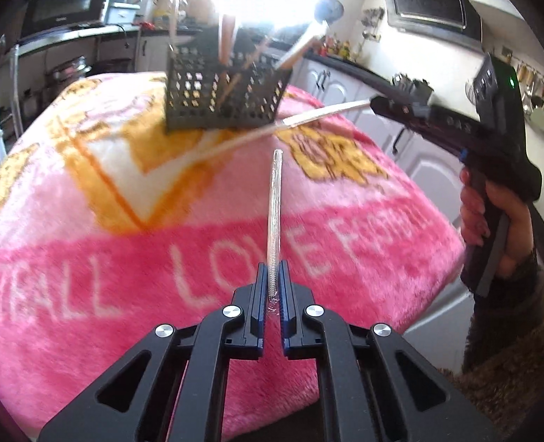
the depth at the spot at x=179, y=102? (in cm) 23.0
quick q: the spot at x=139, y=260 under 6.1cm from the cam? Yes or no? No.
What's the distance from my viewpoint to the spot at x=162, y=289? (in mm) 125
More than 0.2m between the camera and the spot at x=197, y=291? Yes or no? No.
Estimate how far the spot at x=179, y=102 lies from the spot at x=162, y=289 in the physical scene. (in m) 0.230
